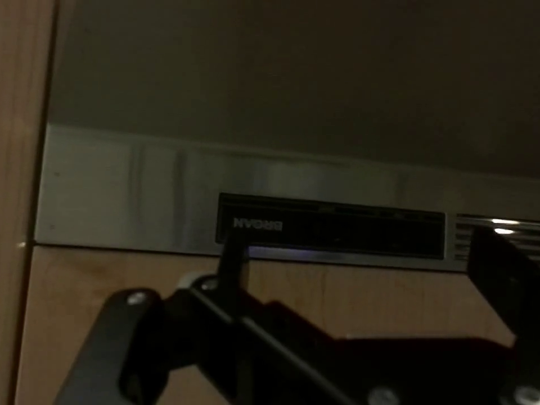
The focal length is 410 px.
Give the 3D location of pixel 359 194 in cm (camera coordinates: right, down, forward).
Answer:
(5.6, -0.5, 25.9)

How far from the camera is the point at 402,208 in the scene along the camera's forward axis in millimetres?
262

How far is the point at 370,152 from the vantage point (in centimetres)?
25.5

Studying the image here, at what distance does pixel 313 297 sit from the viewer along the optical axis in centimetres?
25.3

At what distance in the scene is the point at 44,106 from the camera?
0.790 ft

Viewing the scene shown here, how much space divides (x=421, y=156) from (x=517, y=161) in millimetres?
63

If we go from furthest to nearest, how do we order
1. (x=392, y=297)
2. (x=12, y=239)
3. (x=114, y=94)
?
(x=392, y=297), (x=12, y=239), (x=114, y=94)

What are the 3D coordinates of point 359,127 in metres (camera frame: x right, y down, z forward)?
(0.051, -0.042, 0.233)

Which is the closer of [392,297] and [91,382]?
[91,382]

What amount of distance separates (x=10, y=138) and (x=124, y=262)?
93mm

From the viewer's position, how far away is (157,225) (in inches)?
9.51

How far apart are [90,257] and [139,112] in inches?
3.41

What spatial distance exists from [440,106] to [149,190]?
16.7 cm

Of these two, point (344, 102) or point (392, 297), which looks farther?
point (392, 297)

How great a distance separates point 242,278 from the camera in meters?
0.133

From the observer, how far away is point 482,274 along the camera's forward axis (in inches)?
5.85

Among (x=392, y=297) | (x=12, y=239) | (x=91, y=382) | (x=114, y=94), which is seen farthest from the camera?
(x=392, y=297)

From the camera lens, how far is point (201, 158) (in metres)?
0.247

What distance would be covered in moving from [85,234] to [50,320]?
5.1 centimetres

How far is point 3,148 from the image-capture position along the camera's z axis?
0.772 ft

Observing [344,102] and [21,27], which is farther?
[21,27]

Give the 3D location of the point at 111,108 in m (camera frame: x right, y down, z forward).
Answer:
(-0.083, -0.049, 0.220)

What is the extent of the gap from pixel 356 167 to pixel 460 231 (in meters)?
0.081
